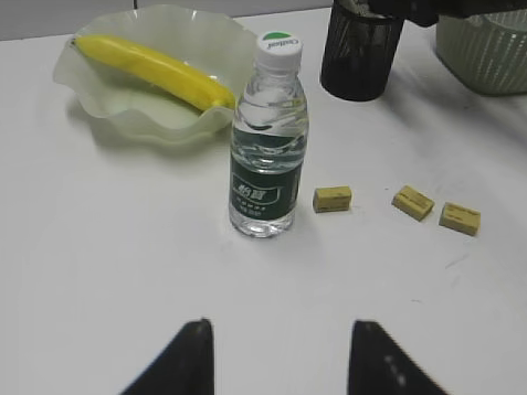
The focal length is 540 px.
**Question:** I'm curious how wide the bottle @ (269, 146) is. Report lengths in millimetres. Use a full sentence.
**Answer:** The width of the bottle @ (269, 146) is 55 millimetres.

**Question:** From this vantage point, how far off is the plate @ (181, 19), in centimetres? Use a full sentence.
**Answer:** The z-distance from the camera to the plate @ (181, 19) is 61.1 centimetres.

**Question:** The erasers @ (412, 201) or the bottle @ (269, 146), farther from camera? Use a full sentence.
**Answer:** Depth comparison of the erasers @ (412, 201) and the bottle @ (269, 146): the farther is the erasers.

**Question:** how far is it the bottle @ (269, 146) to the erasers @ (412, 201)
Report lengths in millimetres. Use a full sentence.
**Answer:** The Euclidean distance from the bottle @ (269, 146) to the erasers @ (412, 201) measures 170 millimetres.

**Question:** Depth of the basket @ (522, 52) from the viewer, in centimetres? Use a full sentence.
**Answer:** The basket @ (522, 52) sits 58.7 centimetres from the camera.

